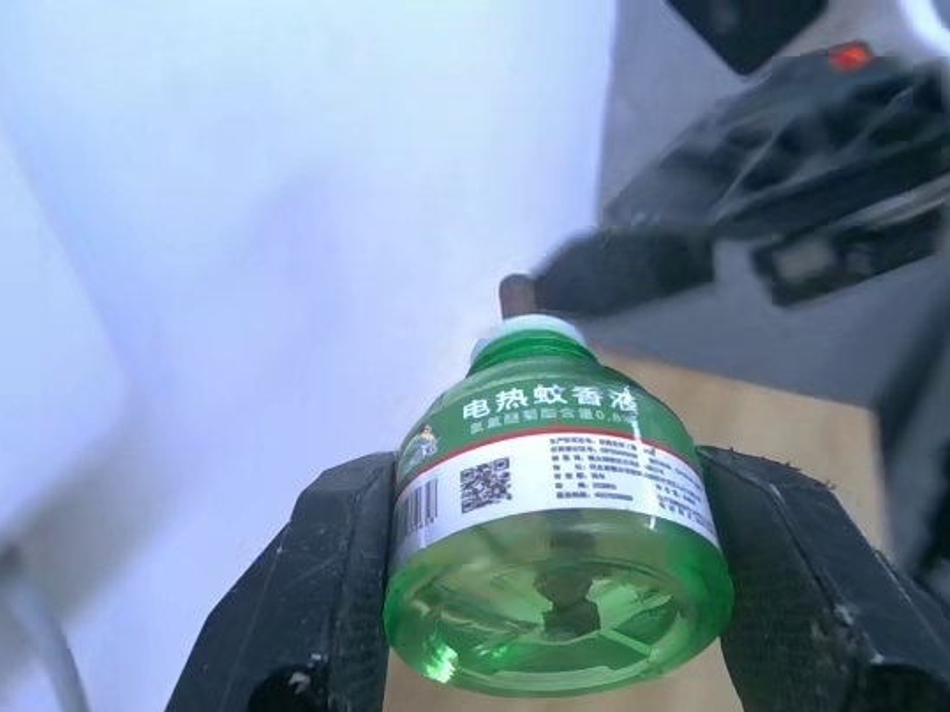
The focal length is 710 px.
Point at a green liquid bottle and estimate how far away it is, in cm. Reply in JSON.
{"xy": [554, 531], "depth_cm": 6.9}
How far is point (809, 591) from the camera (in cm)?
6.4
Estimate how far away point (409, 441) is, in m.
0.090
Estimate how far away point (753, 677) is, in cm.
7.8
